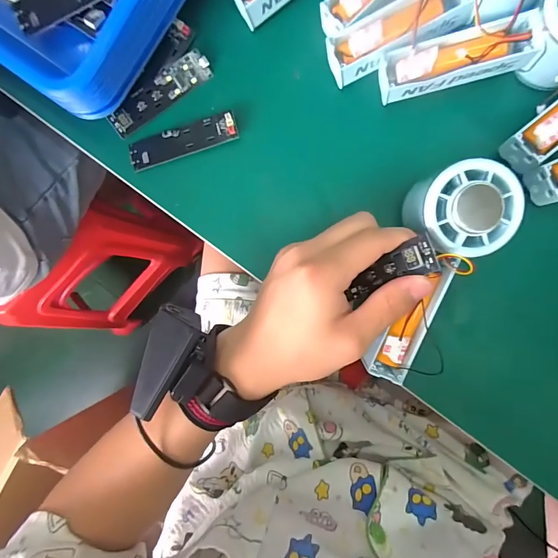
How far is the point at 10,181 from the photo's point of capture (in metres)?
0.475

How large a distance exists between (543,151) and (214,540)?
36.9 centimetres

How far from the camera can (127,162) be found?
0.299 meters

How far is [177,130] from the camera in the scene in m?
0.290

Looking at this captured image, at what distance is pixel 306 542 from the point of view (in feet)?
0.907

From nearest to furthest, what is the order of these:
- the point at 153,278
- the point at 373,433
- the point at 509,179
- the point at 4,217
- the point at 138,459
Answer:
the point at 509,179
the point at 138,459
the point at 373,433
the point at 4,217
the point at 153,278

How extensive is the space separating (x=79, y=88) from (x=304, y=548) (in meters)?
0.373

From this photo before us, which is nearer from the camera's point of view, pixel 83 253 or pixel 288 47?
pixel 288 47

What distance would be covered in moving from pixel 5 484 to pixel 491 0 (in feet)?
3.095

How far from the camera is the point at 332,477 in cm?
36.3

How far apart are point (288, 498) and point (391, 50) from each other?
0.389 meters

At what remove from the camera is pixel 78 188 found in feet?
1.748

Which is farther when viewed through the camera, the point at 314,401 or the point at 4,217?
the point at 4,217

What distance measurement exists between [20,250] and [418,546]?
0.584 meters

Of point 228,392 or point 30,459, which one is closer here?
point 228,392

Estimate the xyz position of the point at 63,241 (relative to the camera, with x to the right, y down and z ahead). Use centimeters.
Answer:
(-34.3, -5.9, 56.9)

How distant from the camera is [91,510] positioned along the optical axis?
26.6 centimetres

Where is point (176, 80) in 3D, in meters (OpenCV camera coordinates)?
(-0.083, -0.161, 0.288)

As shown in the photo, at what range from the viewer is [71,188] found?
0.527 metres

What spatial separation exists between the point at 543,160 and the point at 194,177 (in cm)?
25.2

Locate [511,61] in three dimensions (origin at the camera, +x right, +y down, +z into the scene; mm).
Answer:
(155, -145, 238)

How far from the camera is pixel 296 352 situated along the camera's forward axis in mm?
226

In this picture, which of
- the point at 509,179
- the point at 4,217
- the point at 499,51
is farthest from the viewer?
the point at 4,217
